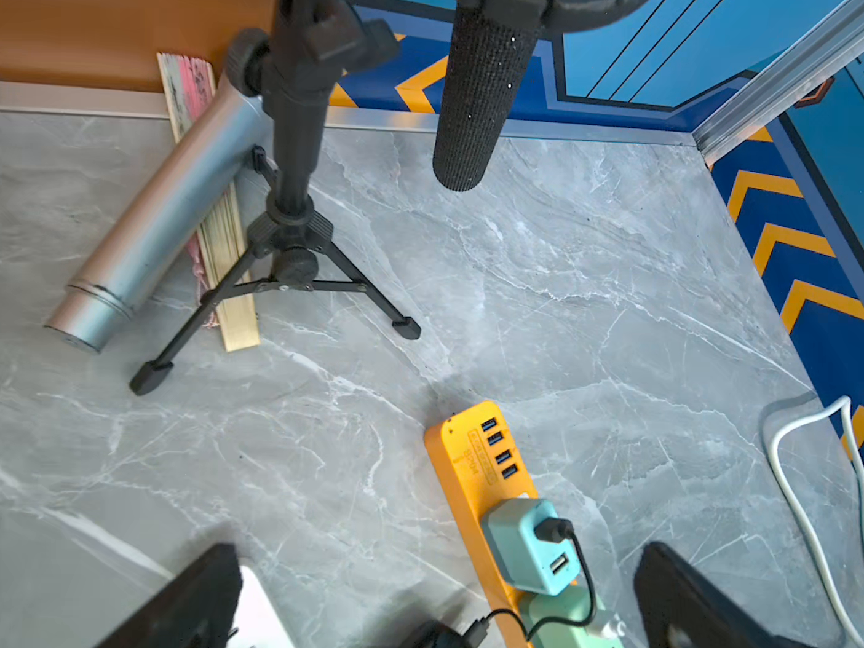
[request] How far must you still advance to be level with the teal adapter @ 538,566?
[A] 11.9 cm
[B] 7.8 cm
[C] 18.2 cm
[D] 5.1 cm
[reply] [B] 7.8 cm
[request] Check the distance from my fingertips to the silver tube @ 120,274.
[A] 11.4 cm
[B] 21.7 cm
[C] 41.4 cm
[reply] [B] 21.7 cm
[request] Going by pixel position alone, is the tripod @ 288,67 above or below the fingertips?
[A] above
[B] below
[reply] [A] above
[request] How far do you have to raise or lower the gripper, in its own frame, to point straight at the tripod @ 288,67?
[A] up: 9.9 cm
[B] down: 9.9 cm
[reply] [A] up: 9.9 cm
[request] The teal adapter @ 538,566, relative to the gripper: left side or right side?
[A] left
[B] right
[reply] [B] right
